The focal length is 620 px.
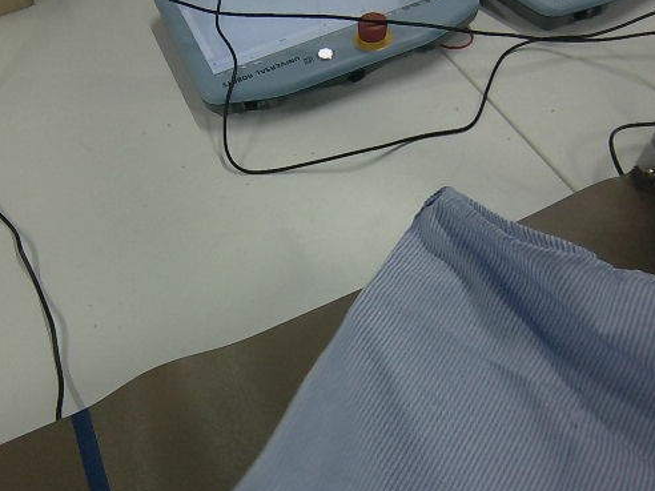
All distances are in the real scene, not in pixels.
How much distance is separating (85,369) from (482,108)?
1.384ft

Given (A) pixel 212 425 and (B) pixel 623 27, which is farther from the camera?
(B) pixel 623 27

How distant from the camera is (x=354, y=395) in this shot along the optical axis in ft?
1.017

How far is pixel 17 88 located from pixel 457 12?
1.525 feet

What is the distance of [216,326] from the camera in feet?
1.561

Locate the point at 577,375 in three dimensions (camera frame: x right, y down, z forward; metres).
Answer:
(0.128, 0.067, 0.321)

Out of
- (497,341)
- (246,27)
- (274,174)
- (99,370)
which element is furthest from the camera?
(246,27)

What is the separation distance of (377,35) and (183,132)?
0.209 m

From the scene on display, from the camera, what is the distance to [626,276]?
308mm

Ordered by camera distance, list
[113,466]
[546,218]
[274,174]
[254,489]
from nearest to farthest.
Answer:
[254,489] < [113,466] < [546,218] < [274,174]

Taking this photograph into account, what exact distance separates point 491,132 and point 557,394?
31.5 cm

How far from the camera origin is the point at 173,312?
48.5 centimetres

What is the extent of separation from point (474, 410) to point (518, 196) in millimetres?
263

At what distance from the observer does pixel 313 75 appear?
59.4cm

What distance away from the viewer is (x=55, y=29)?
28.02 inches

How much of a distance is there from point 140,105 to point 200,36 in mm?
93

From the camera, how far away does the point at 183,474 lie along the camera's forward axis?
0.305 meters

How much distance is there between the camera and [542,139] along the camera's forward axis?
57.2cm

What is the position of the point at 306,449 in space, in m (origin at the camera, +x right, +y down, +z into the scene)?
(-0.010, 0.096, 0.288)

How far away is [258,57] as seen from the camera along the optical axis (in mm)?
611

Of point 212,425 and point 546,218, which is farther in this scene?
point 546,218

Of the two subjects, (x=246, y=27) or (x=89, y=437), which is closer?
(x=89, y=437)

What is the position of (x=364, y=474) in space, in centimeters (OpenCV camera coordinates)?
(1.8, 11.0, 29.2)
